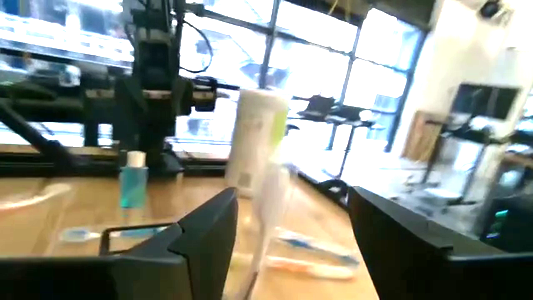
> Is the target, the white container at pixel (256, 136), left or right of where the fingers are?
I'd say left.
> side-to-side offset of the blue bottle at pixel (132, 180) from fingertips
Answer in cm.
23.0 centimeters left, more or less.
